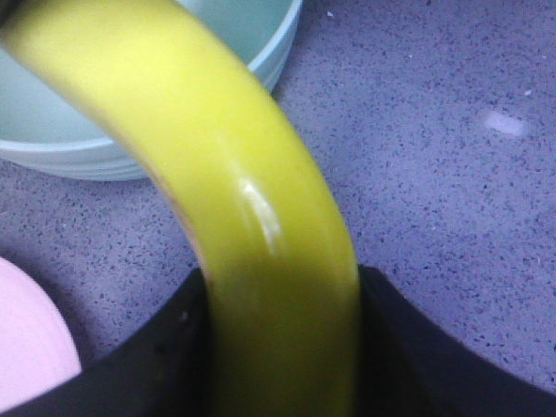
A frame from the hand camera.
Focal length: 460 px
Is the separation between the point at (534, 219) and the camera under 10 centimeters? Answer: No.
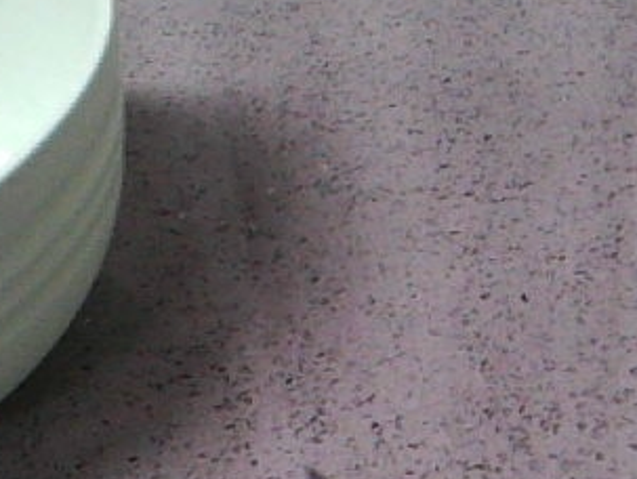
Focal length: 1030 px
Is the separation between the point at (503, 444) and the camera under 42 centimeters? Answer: Yes.
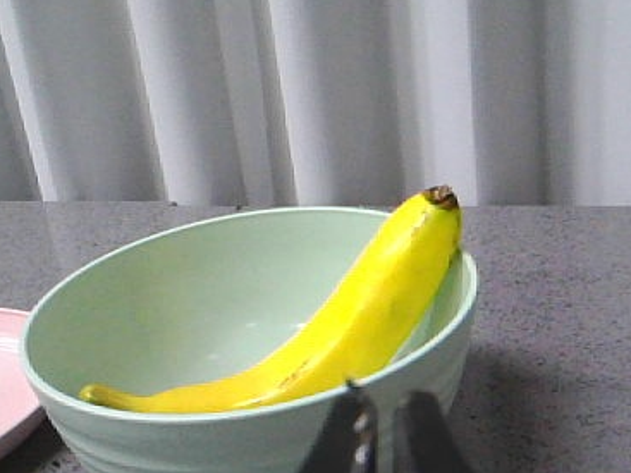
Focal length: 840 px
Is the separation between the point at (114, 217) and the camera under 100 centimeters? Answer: Yes.
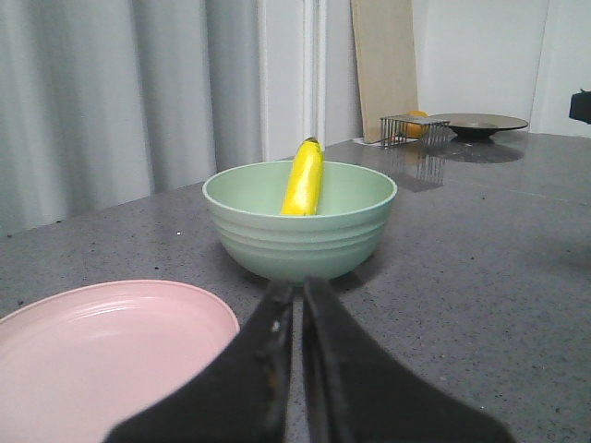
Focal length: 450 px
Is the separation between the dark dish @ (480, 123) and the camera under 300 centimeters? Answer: Yes.
